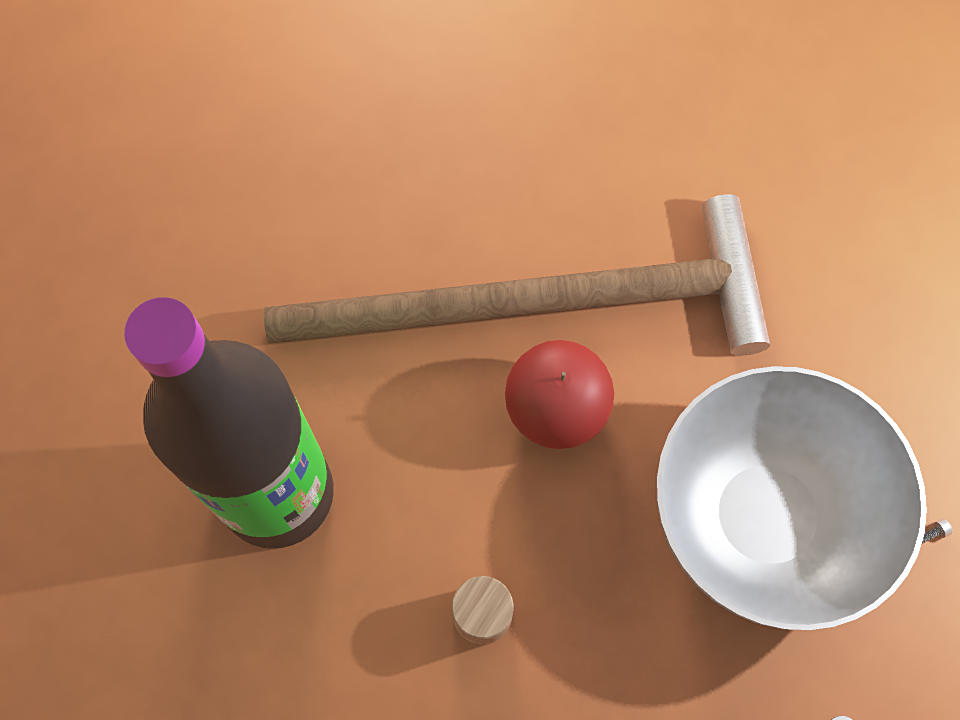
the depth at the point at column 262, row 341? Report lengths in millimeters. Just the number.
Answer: 816
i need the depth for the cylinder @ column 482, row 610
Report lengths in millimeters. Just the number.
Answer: 721
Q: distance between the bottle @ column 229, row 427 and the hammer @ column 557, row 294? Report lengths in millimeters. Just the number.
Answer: 300
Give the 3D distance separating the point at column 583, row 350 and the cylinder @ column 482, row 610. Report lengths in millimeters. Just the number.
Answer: 175
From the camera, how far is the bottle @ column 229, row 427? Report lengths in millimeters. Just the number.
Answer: 568
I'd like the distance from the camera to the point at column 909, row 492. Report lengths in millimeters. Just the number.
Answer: 728
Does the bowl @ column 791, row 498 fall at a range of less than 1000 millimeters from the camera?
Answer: yes
